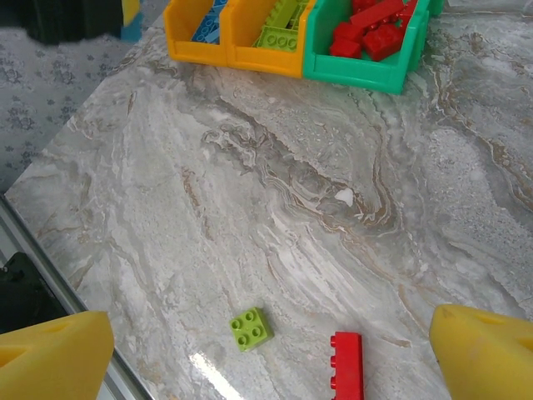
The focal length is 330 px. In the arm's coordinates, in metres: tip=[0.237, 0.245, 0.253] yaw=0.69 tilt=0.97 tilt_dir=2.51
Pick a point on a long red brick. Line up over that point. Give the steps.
Long red brick: at (346, 364)
Where the gripper would land: (355, 352)
Gap right in the picture ~ -0.008 m
Gap up in the picture ~ -0.009 m
Picture right, in the arm's axes = (cos(yaw), sin(yaw)) = (cos(0.69), sin(0.69)) = (0.771, 0.637)
Picture up, in the arm's axes = (-sin(yaw), cos(yaw)) = (-0.637, 0.771)
Move = gap right * picture right + gap up * picture up = -0.008 * (0.771, 0.637) + (-0.009) * (-0.637, 0.771) = (0.000, -0.012) m
Target = tip + move = (0.237, 0.245) + (0.000, -0.012) = (0.237, 0.233) m
Distance to move = sqrt(0.000**2 + (-0.012)**2) = 0.012 m
Lined up already (within 0.02 m)? 0.012 < 0.02, so yes
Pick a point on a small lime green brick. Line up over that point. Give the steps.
Small lime green brick: at (251, 328)
Where the gripper would land: (355, 352)
Gap right in the picture ~ -0.098 m
Gap up in the picture ~ 0.025 m
Picture right, in the arm's axes = (cos(yaw), sin(yaw)) = (cos(0.69), sin(0.69)) = (0.771, 0.637)
Picture up, in the arm's axes = (-sin(yaw), cos(yaw)) = (-0.637, 0.771)
Move = gap right * picture right + gap up * picture up = -0.098 * (0.771, 0.637) + 0.025 * (-0.637, 0.771) = (-0.091, -0.043) m
Target = tip + move = (0.237, 0.245) + (-0.091, -0.043) = (0.146, 0.202) m
Distance to move = sqrt((-0.091)**2 + (-0.043)**2) = 0.101 m
Lined up already (within 0.02 m)? 0.101 >= 0.02, so no
